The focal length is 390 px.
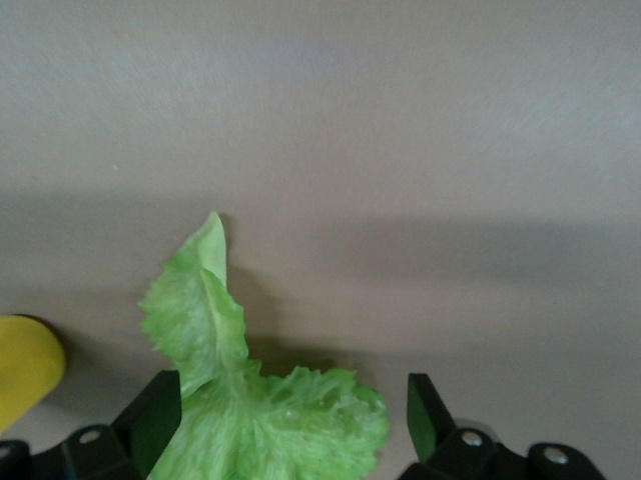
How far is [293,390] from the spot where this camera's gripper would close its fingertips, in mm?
6

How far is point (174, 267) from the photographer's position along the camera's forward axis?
0.595 feet

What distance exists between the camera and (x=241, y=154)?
0.580 ft

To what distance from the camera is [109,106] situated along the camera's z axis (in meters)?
0.173

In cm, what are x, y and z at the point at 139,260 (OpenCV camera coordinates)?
(-8.9, 0.9, 18.8)

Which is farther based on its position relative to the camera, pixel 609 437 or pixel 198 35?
pixel 609 437

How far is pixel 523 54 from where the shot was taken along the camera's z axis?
0.544 feet

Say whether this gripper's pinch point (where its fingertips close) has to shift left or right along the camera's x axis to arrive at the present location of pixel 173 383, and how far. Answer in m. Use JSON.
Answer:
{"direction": "left", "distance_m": 0.045}

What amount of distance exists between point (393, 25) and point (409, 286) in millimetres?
117

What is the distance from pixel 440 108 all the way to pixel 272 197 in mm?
85

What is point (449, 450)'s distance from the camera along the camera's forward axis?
10.0 centimetres

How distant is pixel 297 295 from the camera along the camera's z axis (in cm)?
19.0

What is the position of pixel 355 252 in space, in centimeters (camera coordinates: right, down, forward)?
(1.5, 0.5, 18.5)

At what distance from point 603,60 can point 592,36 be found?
11mm

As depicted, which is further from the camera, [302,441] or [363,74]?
[302,441]

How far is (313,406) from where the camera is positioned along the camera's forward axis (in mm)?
191

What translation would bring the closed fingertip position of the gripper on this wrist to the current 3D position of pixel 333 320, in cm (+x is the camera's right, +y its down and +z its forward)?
(1.6, -2.1, 2.8)

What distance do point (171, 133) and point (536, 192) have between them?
16.9 cm

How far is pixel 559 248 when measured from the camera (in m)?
0.183

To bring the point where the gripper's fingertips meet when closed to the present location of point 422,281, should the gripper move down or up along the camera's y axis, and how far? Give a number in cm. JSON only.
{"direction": "up", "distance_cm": 4.0}

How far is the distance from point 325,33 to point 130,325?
0.549 ft

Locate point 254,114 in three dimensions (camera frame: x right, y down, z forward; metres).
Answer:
(-0.030, -0.057, 0.173)

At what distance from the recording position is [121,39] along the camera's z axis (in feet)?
0.550

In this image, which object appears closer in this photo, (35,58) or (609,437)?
(35,58)

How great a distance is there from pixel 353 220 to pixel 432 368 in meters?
0.086
